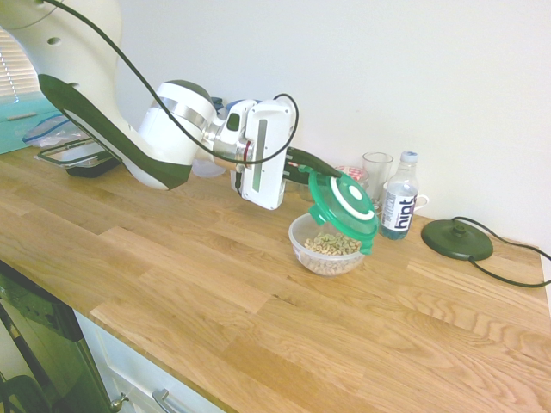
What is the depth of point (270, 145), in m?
0.577
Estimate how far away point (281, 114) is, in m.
0.540
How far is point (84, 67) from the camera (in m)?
0.350
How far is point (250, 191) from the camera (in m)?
0.644
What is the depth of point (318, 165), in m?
0.571
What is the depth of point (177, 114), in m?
0.517
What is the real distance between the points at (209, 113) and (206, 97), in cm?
2.5
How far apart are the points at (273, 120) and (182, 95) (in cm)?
14.7
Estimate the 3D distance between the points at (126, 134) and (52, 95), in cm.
9.0
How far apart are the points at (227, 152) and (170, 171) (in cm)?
11.5
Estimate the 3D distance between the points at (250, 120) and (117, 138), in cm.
21.7
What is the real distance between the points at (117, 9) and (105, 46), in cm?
4.3
